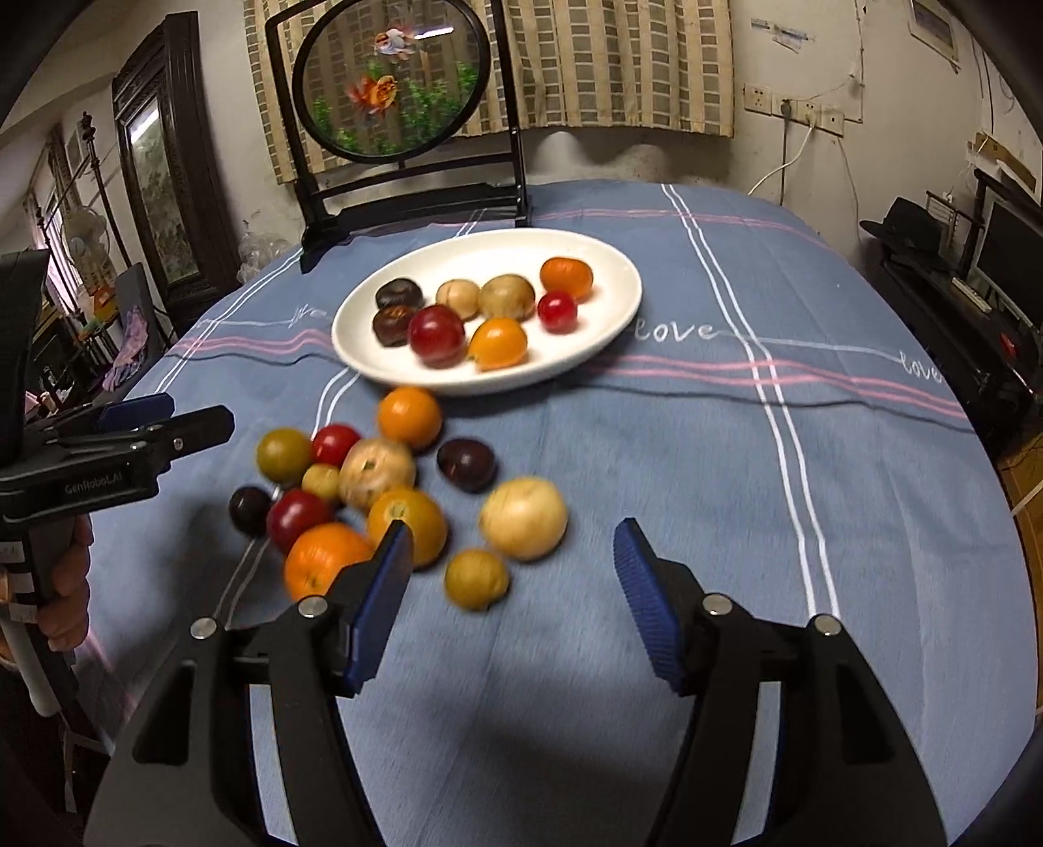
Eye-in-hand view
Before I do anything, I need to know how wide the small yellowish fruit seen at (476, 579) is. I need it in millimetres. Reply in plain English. Around 27 millimeters across.
